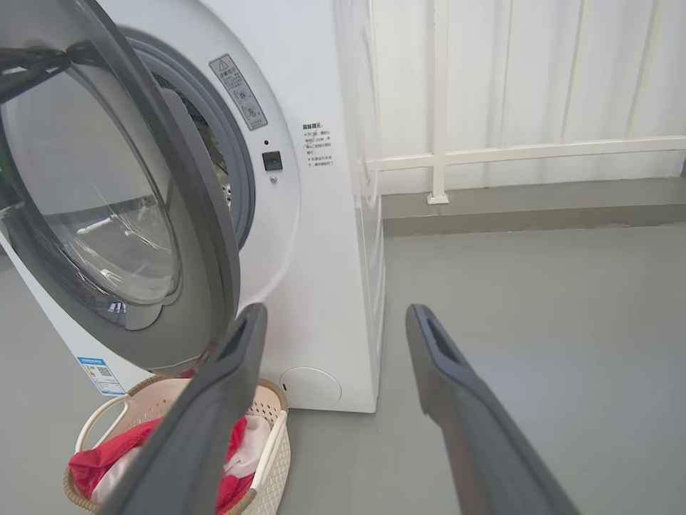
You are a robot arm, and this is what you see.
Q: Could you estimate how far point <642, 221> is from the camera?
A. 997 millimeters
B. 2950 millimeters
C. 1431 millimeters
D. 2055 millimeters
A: A
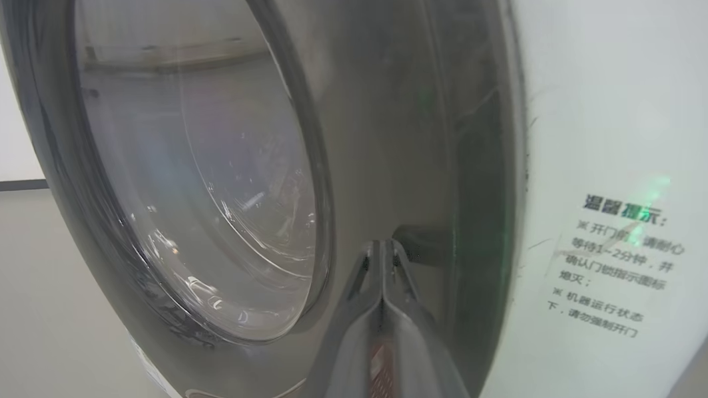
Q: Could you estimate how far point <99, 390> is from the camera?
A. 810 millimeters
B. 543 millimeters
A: B
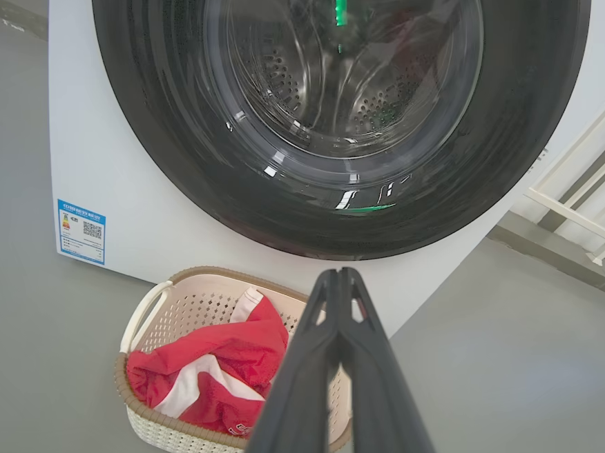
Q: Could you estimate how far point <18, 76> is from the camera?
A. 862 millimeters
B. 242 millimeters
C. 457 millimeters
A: A
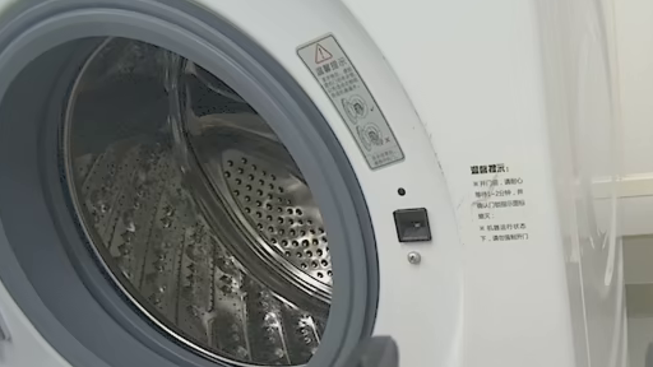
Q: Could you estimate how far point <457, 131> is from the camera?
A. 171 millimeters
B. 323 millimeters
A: B
